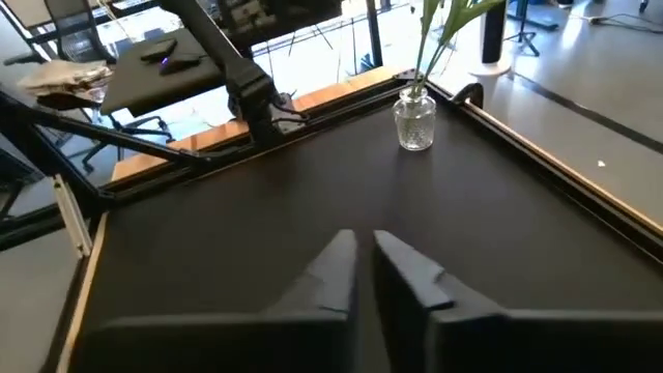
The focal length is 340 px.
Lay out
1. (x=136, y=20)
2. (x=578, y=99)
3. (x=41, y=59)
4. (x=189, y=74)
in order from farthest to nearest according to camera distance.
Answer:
(x=136, y=20), (x=41, y=59), (x=578, y=99), (x=189, y=74)

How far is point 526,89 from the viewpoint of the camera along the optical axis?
85.29 inches

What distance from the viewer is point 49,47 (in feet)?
7.993

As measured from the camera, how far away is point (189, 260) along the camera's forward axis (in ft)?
1.716

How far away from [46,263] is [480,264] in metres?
0.721

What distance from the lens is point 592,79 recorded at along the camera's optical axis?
6.896 feet

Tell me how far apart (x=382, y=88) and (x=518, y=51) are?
7.639 ft

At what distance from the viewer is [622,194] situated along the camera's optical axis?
146.1 cm

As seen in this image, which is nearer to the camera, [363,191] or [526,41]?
[363,191]

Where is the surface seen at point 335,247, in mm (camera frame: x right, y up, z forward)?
(-1, -16, 91)

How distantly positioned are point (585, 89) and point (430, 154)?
6.770ft

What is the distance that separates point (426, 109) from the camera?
567 millimetres

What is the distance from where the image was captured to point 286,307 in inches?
2.33

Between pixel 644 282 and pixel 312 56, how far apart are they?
3.113 m

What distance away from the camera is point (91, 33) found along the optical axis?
2.326 metres

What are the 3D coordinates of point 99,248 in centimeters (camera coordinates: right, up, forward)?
(-41.9, -11.0, 58.8)

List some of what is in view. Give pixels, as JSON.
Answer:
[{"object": "clear glass vase", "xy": [415, 118]}]

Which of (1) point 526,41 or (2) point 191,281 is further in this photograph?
(1) point 526,41
